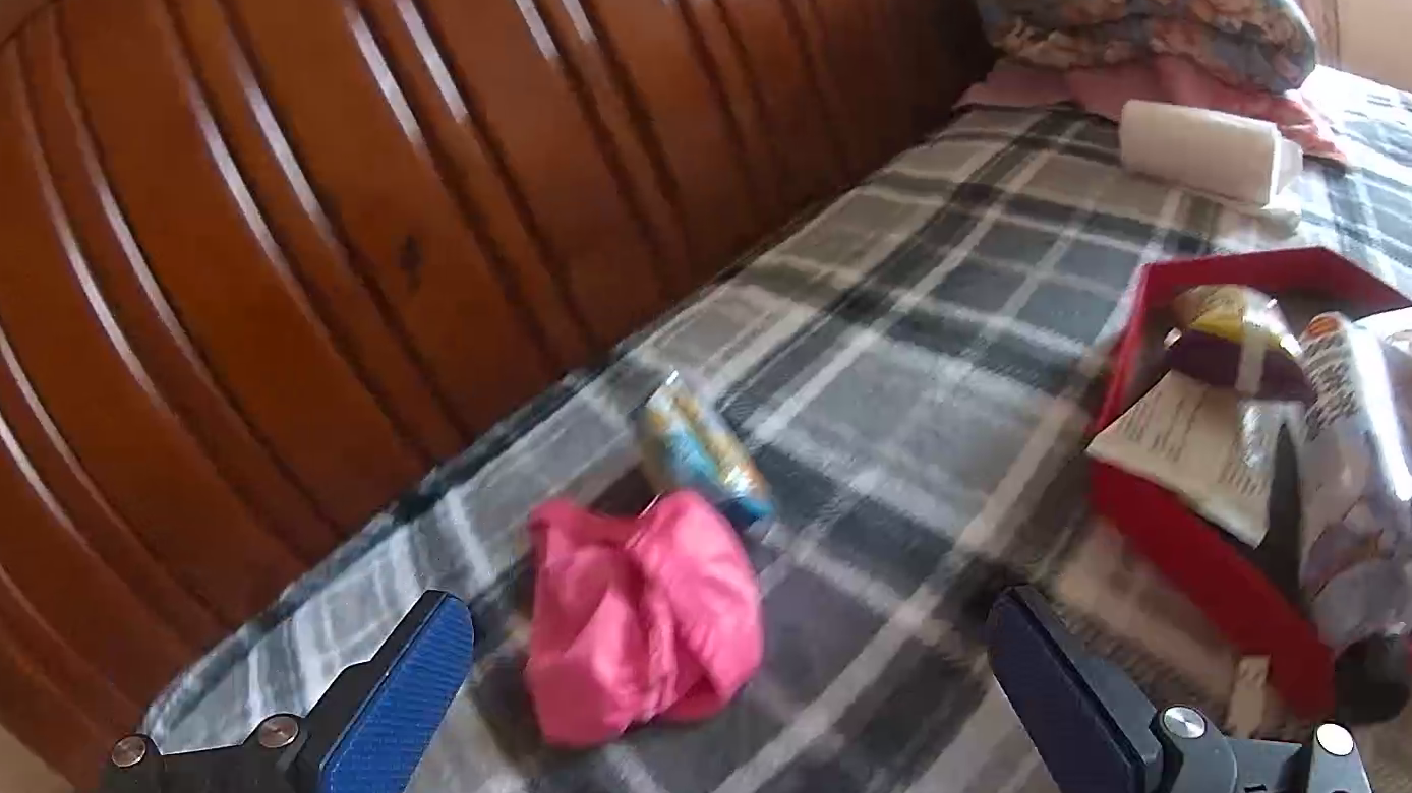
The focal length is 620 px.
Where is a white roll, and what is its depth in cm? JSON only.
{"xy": [1208, 148], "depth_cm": 38.6}
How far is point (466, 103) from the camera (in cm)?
35.4
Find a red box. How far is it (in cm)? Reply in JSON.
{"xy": [1197, 555], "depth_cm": 17.9}
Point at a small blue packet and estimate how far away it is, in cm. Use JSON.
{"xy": [704, 453], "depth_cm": 30.4}
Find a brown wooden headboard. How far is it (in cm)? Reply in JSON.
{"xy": [394, 87], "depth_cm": 31.8}
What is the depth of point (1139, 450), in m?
0.21
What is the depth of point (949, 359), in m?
0.36
